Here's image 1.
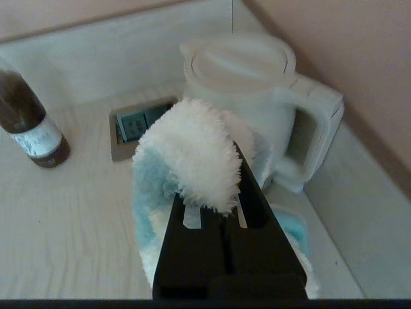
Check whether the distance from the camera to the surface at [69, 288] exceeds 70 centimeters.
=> no
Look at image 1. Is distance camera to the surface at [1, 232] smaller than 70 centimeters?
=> yes
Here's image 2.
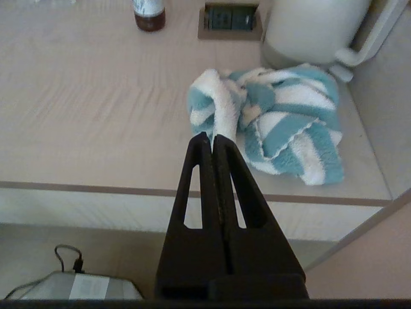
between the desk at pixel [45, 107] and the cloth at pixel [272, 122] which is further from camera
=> the desk
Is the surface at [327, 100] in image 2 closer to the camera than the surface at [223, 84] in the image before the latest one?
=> no
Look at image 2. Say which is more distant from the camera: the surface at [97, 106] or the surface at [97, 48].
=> the surface at [97, 48]
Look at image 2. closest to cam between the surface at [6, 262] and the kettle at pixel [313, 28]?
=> the kettle at pixel [313, 28]
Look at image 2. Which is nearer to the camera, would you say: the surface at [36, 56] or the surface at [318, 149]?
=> the surface at [318, 149]
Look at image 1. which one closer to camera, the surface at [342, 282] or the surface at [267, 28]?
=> the surface at [342, 282]
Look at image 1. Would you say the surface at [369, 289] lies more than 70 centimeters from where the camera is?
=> no
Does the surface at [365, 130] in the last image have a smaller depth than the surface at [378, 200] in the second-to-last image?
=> no
